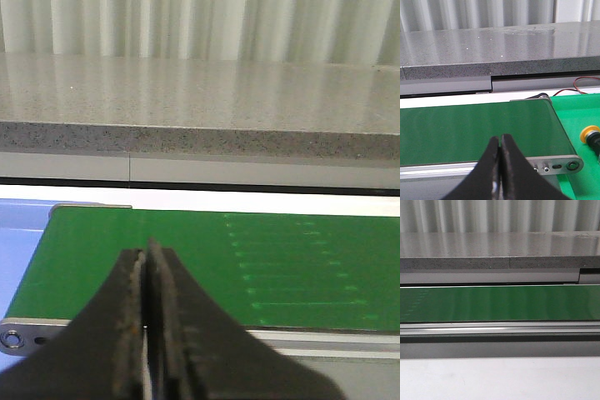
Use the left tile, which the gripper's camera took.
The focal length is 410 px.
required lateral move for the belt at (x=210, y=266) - Right.
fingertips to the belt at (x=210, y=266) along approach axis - 0.179m.
